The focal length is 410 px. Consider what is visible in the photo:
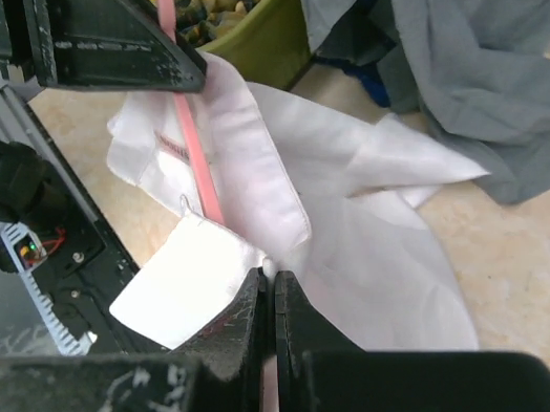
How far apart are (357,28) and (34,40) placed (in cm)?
44.8

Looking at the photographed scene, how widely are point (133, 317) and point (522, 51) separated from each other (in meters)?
0.54

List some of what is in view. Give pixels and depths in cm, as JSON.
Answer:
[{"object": "plain white cloth shirt", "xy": [369, 223], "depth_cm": 49.7}]

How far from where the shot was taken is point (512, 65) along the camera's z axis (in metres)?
0.48

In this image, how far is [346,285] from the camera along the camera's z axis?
1.548 ft

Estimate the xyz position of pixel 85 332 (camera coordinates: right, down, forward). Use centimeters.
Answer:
(-23.7, 15.9, 51.3)

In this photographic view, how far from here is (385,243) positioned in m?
0.48

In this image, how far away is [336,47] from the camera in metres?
0.54

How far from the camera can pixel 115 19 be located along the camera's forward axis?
0.22m

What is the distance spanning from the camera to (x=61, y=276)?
0.55 metres

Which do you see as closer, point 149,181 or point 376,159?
point 149,181

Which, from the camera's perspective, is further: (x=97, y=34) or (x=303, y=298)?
(x=97, y=34)

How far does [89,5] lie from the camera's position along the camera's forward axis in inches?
8.25

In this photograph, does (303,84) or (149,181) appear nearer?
(149,181)

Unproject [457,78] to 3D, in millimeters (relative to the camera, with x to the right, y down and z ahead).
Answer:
(197, -138, 439)

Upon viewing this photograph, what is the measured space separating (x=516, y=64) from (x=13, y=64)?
1.662ft

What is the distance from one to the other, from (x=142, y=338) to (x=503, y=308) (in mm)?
416

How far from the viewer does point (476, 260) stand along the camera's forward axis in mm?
457
